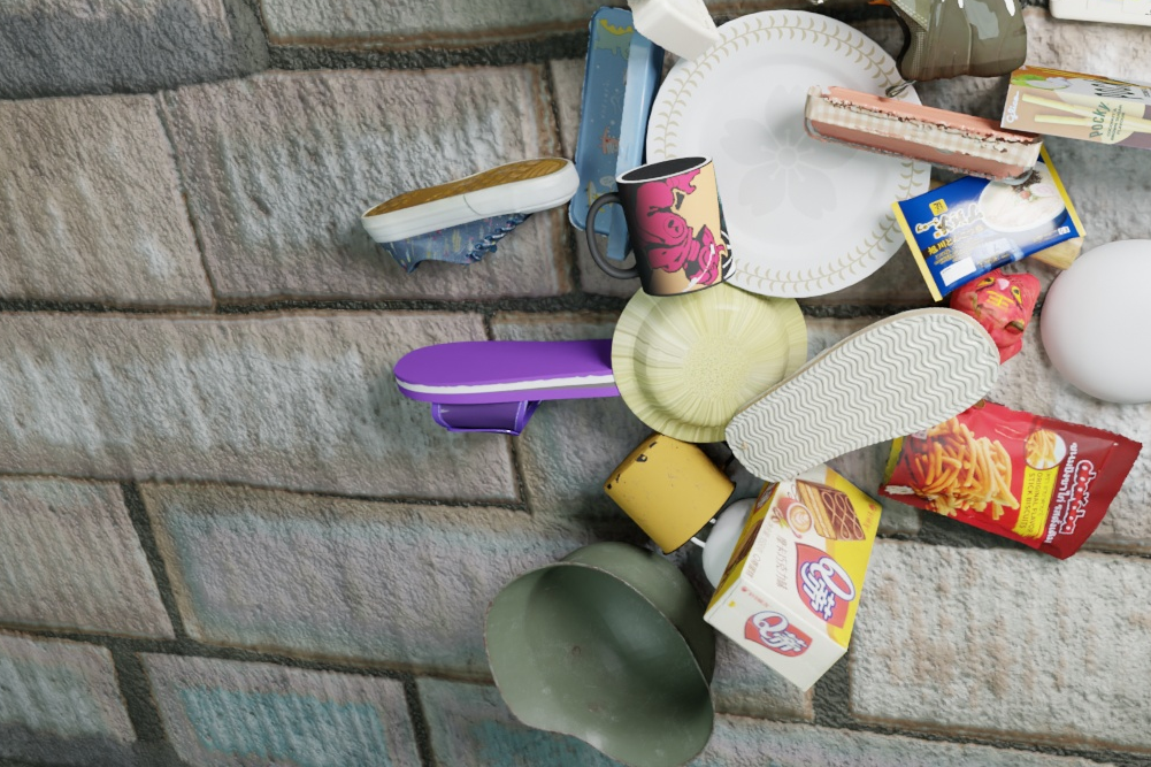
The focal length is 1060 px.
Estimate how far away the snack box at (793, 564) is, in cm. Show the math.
Edge pixels: (846, 479), (762, 662)
Real size across the view ≈ 18.3 cm
Apparent size = √((846 - 762)² + (662 - 479)²) = 201 px
Distance = focal length · real size / apparent size = 1060 · 18.3 / 201 = 96.5 cm
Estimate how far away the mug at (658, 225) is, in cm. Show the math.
Edge pixels: (584, 225), (725, 225)
Real size across the view ≈ 11.9 cm
Apparent size = 725 - 584 = 141 px
Distance = focal length · real size / apparent size = 1060 · 11.9 / 141 = 89.5 cm
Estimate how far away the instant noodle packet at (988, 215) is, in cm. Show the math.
Edge pixels: (912, 254), (1069, 196)
Real size across the view ≈ 13.5 cm
Apparent size = √((1069 - 912)² + (254 - 196)²) = 167 px
Distance = focal length · real size / apparent size = 1060 · 13.5 / 167 = 85.7 cm
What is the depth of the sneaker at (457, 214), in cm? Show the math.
Edge pixels: (371, 238), (579, 181)
Real size across the view ≈ 20.4 cm
Apparent size = √((579 - 371)² + (238 - 181)²) = 216 px
Distance = focal length · real size / apparent size = 1060 · 20.4 / 216 = 100.1 cm
